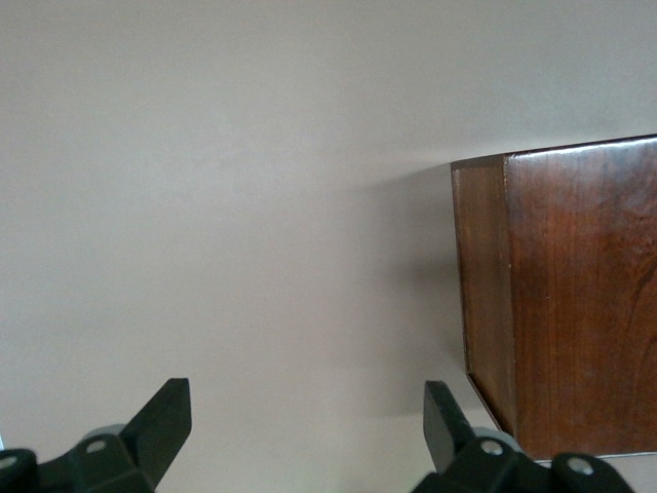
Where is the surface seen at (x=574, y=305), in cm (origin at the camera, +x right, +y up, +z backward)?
(25.4, -5.7, -41.2)

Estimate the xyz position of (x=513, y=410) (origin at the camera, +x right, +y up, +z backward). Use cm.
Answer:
(20.5, -18.0, -44.5)

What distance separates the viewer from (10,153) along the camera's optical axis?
625 mm

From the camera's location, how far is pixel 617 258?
0.402 meters

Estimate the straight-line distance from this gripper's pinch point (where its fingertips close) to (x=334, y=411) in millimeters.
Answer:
552

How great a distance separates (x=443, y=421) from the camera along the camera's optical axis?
122 millimetres

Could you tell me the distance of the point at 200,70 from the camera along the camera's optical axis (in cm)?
59.2

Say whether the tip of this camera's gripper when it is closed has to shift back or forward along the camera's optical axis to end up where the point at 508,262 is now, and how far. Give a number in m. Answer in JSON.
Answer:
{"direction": "forward", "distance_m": 0.248}

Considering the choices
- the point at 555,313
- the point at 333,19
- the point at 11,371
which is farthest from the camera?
the point at 11,371

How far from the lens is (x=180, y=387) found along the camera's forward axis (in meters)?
0.146

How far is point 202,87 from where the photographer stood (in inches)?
23.48

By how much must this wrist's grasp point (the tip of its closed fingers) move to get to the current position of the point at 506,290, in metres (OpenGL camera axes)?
(0.197, 0.020, -0.259)

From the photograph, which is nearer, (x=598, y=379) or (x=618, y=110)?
(x=598, y=379)

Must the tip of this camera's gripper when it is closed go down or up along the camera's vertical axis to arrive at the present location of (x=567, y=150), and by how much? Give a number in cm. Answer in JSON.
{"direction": "up", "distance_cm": 16.1}

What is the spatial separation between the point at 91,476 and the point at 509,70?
2.149ft

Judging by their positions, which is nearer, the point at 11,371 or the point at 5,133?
the point at 5,133

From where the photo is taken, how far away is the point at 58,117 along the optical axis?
0.613 meters

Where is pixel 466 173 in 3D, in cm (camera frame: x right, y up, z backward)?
(17.7, 10.2, -52.0)

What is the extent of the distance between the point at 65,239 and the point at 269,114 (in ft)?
1.288

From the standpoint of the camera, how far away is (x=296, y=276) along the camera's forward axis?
0.639 m

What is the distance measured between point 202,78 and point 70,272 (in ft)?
1.261

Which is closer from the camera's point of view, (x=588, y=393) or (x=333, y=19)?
(x=588, y=393)

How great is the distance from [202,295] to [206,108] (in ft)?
0.964

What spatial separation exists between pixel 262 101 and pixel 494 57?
1.132 ft

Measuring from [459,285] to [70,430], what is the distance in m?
0.722

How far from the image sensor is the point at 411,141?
23.45 inches

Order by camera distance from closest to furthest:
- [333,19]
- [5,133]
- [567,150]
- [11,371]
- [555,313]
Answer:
[567,150], [555,313], [333,19], [5,133], [11,371]
